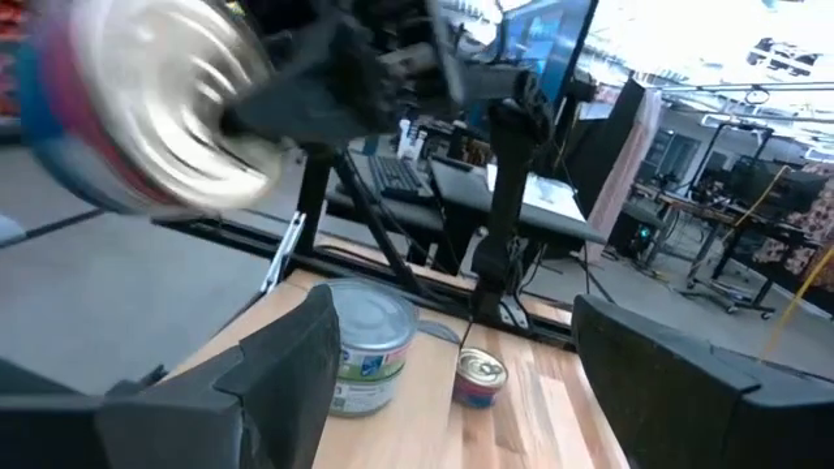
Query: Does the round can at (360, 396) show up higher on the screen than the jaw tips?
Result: no
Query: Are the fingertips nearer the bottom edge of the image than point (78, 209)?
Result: yes
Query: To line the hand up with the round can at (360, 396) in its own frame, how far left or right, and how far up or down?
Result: 5.5 centimeters left, then 15.1 centimeters down
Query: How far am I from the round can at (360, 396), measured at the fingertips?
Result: 21.2 centimeters
